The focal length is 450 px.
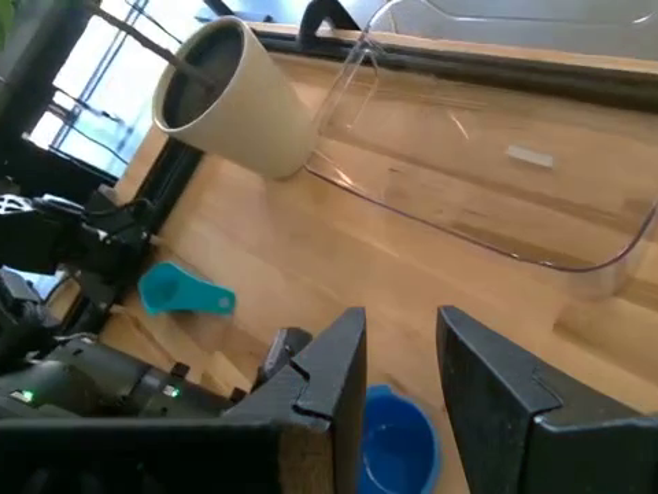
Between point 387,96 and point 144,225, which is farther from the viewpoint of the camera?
point 144,225

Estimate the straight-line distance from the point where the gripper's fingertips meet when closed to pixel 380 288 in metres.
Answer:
0.30

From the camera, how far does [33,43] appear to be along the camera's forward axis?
0.83m

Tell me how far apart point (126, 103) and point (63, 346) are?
318.8cm

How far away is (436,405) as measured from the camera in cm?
33.9

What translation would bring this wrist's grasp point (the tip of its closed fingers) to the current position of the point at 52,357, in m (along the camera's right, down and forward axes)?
(-0.172, 0.043, 0.150)

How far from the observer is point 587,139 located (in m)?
0.34

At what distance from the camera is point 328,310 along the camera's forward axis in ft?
1.41

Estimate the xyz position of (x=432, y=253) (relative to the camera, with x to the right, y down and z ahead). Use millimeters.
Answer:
(92, 5, 386)

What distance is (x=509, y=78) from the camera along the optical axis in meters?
0.39

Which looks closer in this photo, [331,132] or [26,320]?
[26,320]

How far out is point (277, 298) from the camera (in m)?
0.47

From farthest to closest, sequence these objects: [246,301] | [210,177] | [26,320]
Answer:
[210,177], [246,301], [26,320]

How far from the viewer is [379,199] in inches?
17.27

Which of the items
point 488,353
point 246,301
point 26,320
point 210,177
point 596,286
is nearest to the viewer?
point 488,353

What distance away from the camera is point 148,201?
64.7cm

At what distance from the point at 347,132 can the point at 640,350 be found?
13.71 inches

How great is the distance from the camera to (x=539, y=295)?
0.32 m

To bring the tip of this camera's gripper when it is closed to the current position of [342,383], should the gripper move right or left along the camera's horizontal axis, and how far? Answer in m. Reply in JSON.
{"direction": "left", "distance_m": 0.017}

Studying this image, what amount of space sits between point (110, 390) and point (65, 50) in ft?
2.80

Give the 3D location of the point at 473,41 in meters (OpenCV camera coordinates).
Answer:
(0.140, -0.198, 0.418)

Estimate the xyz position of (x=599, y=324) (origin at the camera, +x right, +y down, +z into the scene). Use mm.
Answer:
(187, 54, 292)

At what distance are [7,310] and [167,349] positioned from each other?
1.017 ft

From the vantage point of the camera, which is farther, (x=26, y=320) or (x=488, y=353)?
(x=26, y=320)

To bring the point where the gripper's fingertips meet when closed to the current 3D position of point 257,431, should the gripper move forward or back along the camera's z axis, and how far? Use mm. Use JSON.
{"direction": "back", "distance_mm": 73}

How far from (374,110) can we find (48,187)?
30.85 inches

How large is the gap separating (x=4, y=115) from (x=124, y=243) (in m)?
0.45
